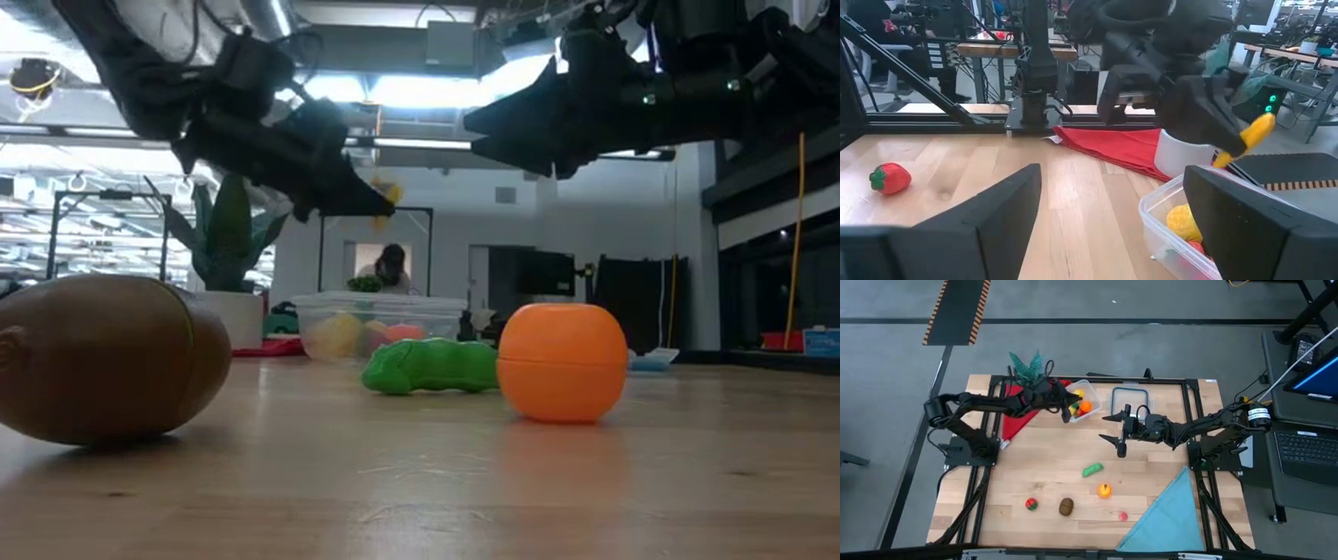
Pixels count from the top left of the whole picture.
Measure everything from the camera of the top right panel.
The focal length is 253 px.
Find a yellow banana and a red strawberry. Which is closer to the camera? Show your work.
Yellow banana: at (1252, 133), depth ≈ 20.4 cm
Red strawberry: at (889, 178), depth ≈ 35.5 cm
Comparison: 20.4 < 35.5
Closer to the camera: yellow banana
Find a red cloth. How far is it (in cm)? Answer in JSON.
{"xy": [1111, 148], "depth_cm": 52.8}
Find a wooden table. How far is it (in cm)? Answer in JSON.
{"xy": [978, 173], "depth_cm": 43.3}
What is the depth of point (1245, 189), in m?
0.079
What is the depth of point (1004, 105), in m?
0.705
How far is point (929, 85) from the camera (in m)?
0.510
